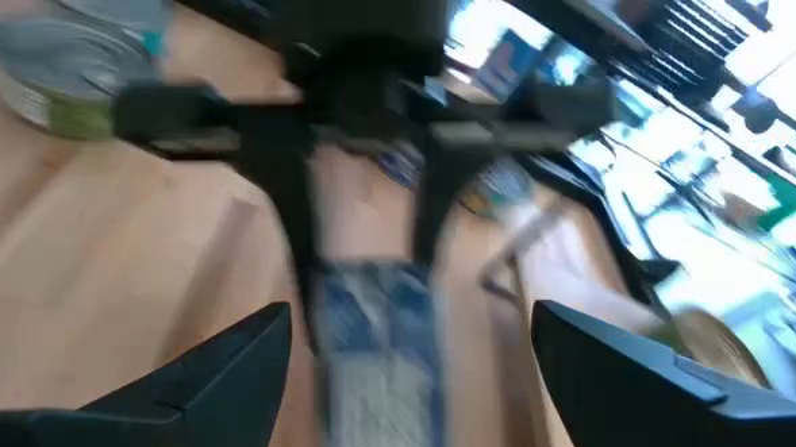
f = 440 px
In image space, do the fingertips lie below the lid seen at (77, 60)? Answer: yes
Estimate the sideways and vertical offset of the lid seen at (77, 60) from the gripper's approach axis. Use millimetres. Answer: 188 to the left / 68 up
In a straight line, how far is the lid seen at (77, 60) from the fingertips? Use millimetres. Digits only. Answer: 271
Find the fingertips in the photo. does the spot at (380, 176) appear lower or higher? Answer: higher
